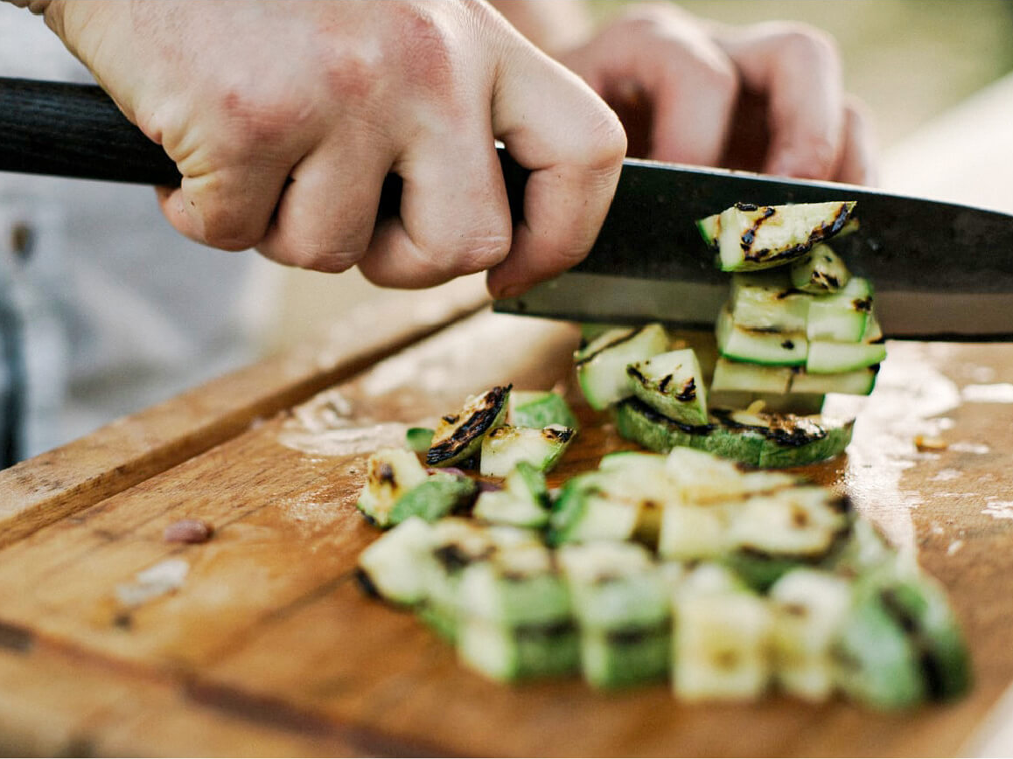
how long the sliced zucchini cube at <775, 233> in real life
3.0cm.
What depth would a depth sensor at the camera report for the black knife handle at <92, 138>?
32.2cm.
Can u tell how long the zucchini slice with char marks at <738, 435> is
5.1cm.
